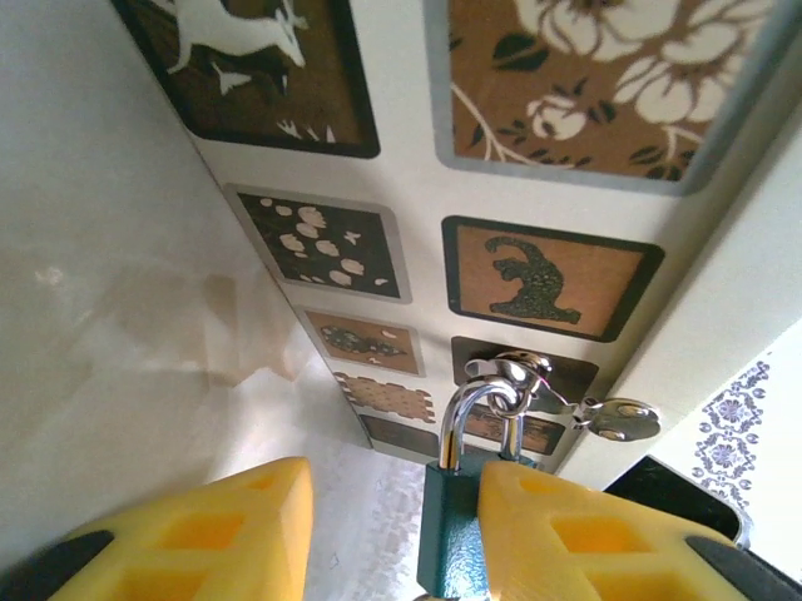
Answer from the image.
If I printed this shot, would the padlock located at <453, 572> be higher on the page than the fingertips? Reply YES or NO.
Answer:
NO
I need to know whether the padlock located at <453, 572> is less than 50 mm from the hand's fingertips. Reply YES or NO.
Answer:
YES
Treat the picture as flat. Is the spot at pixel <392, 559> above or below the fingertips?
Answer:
below
